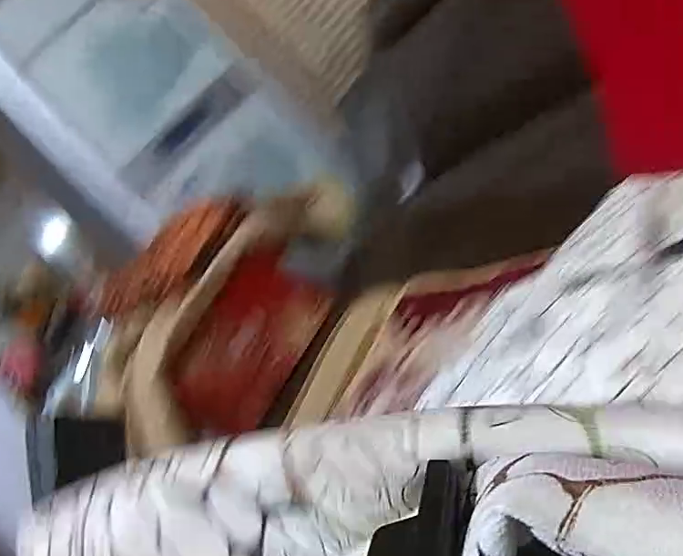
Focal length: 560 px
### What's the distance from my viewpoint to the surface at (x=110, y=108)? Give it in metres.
1.293

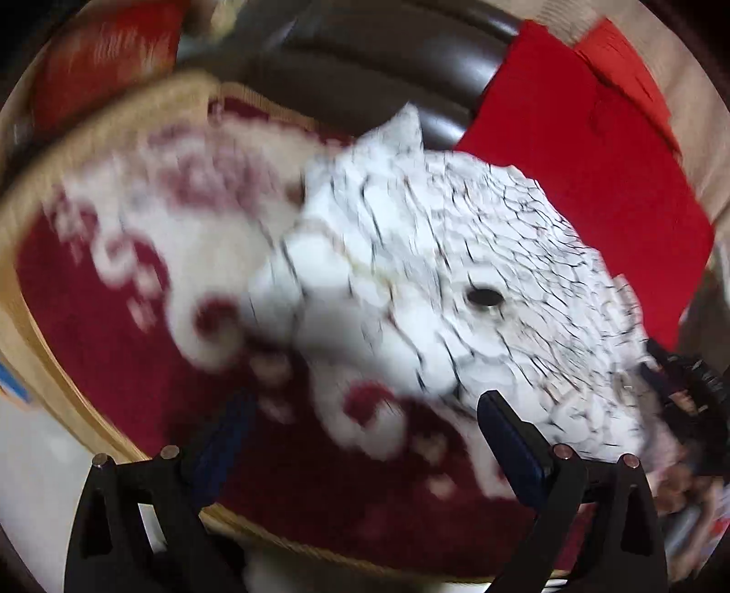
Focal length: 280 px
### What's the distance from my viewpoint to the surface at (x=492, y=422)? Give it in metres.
0.094

